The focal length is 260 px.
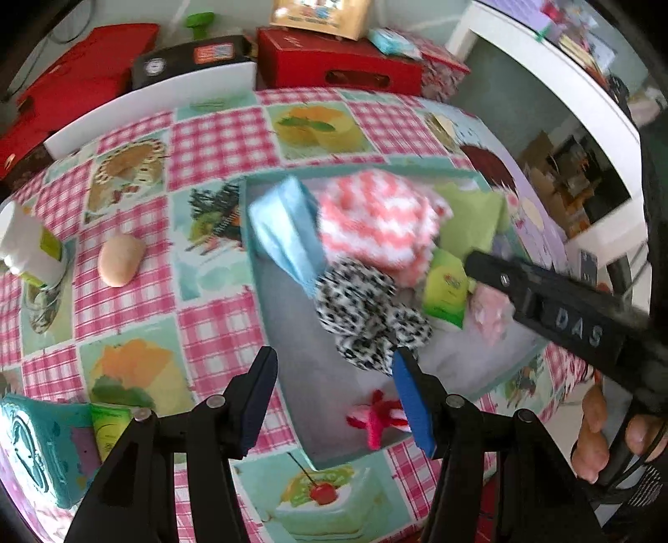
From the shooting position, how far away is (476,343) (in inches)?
8.62

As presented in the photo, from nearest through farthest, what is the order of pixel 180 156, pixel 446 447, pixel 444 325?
pixel 446 447, pixel 444 325, pixel 180 156

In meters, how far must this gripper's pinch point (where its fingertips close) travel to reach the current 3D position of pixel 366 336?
0.044

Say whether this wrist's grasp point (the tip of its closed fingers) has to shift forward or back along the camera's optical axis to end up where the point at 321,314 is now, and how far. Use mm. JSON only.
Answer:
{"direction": "forward", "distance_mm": 34}

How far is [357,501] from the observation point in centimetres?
15.2

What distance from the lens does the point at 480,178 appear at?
0.276 meters

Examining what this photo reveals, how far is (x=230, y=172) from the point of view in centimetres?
22.8

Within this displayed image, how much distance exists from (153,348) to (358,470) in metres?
0.188

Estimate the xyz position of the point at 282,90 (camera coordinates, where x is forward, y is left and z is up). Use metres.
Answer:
(0.294, 0.075, 0.295)

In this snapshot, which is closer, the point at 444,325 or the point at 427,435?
the point at 427,435

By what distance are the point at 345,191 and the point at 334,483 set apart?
218mm

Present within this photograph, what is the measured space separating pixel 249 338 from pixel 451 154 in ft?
1.204

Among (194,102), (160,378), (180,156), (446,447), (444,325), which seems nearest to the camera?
(446,447)

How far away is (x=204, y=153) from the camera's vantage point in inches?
9.05

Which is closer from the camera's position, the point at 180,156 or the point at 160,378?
the point at 160,378

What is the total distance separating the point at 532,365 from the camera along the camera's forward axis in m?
0.231

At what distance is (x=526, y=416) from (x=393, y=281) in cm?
11.4

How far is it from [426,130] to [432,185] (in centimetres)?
14.3

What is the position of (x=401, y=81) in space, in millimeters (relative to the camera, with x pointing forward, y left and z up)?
(409, -150, 447)

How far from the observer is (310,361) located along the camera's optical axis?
0.185 metres

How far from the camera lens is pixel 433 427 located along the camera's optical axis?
6.8 centimetres

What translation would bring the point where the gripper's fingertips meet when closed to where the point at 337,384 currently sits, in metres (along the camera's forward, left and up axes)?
(0.052, -0.003, -0.038)

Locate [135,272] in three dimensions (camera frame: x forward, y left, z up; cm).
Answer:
(17.4, 17.1, 1.3)

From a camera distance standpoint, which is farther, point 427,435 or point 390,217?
point 390,217

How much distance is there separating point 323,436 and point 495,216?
24.8 centimetres

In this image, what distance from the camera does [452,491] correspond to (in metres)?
0.040

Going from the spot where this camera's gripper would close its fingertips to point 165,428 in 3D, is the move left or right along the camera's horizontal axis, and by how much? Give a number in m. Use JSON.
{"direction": "left", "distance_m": 0.055}
